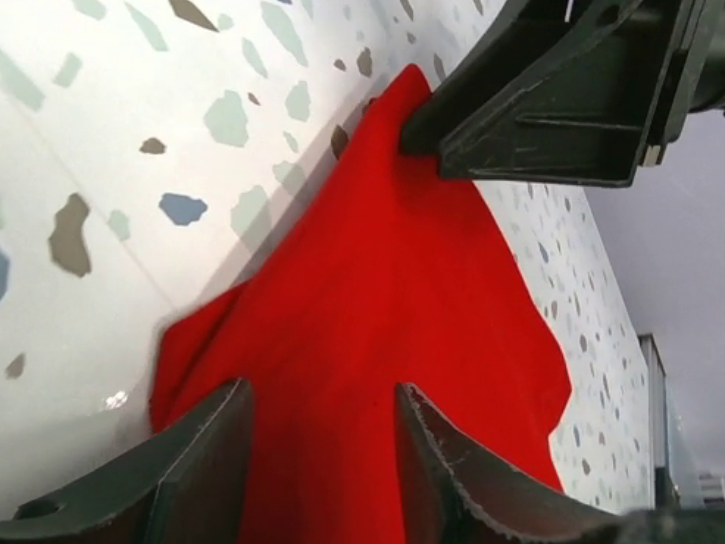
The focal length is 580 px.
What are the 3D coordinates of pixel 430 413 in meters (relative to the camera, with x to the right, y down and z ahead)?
(0.014, 0.029, 0.115)

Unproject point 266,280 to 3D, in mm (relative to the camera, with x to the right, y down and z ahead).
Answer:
(-29, 3, 172)

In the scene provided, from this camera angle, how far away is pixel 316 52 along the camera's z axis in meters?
0.235

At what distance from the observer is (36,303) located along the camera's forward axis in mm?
120

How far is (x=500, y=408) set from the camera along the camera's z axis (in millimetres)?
284

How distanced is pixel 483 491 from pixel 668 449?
2.399 ft

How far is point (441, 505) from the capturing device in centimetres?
7.6

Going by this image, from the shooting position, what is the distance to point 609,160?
0.240m

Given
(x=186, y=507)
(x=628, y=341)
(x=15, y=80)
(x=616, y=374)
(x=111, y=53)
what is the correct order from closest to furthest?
(x=186, y=507) → (x=15, y=80) → (x=111, y=53) → (x=616, y=374) → (x=628, y=341)

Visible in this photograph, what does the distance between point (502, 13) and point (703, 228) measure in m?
0.518

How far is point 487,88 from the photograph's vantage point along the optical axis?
10.02 inches

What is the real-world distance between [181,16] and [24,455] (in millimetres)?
131

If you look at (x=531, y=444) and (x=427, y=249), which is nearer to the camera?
(x=427, y=249)

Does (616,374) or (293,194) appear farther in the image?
(616,374)

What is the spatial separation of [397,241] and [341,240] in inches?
1.60

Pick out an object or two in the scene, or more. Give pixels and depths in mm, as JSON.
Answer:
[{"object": "red cloth", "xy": [372, 278], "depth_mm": 217}]

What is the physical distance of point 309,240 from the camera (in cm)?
19.3

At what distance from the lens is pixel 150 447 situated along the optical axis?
0.095 m
